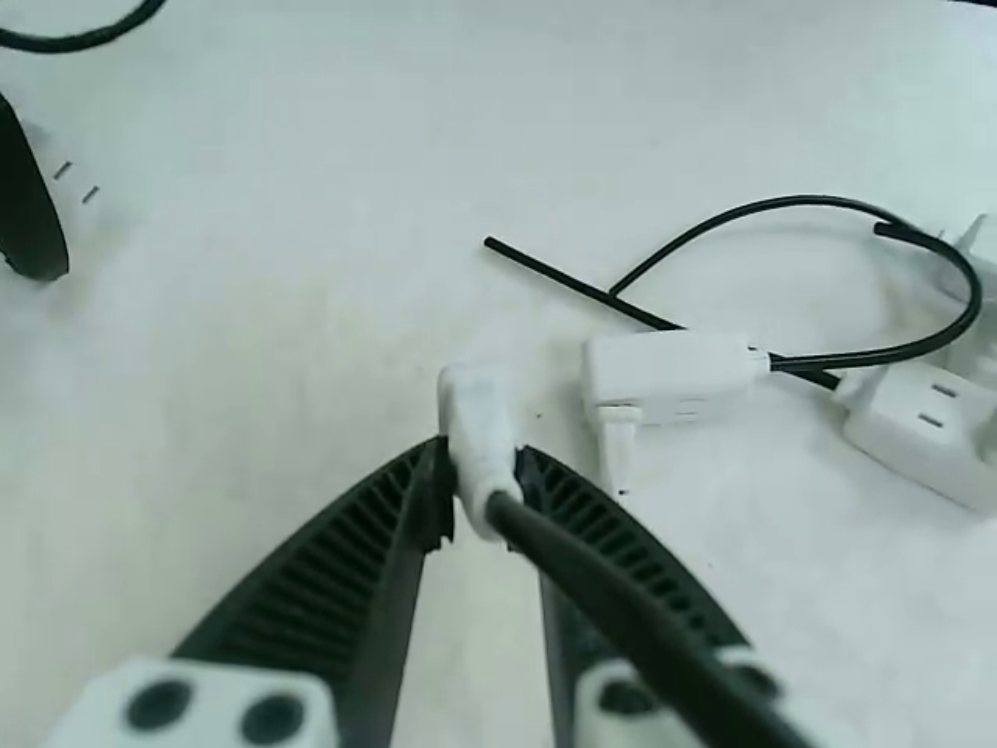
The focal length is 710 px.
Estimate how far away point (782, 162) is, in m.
0.29
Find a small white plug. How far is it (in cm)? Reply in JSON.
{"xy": [471, 412], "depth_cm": 13.8}
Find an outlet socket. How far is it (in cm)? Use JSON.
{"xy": [927, 412], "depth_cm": 20.9}
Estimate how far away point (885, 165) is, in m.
0.29
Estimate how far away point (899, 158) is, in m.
0.29
